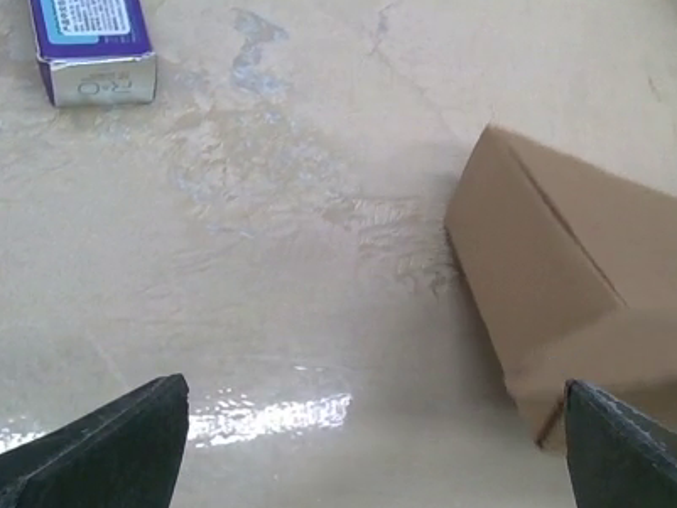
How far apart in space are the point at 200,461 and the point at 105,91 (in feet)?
0.602

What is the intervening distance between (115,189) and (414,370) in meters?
0.175

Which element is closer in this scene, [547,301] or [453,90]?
[547,301]

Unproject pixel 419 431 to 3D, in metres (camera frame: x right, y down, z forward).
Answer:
(0.042, 0.091, 0.333)

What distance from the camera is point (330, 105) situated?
15.46 inches

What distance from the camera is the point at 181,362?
0.314 metres

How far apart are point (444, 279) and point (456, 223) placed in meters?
0.034

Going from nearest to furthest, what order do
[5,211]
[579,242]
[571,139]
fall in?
[579,242]
[5,211]
[571,139]

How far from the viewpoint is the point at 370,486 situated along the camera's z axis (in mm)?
315

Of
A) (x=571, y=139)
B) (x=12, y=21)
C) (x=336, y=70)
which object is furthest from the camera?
(x=571, y=139)

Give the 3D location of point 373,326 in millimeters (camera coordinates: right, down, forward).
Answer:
(19, 39, 348)

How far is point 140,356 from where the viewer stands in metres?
0.310

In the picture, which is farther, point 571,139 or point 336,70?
point 571,139

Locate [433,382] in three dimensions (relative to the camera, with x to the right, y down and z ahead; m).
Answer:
(0.050, 0.068, 0.345)

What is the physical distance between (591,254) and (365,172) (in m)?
0.158

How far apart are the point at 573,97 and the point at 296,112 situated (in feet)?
0.677

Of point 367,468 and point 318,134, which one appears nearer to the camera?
point 367,468

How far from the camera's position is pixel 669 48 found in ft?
1.682

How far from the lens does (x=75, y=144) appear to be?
0.339 m

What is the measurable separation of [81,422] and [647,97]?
19.06 inches

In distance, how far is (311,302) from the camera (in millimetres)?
343

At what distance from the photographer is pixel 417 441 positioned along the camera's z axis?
331 mm

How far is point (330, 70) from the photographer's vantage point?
40.2 centimetres
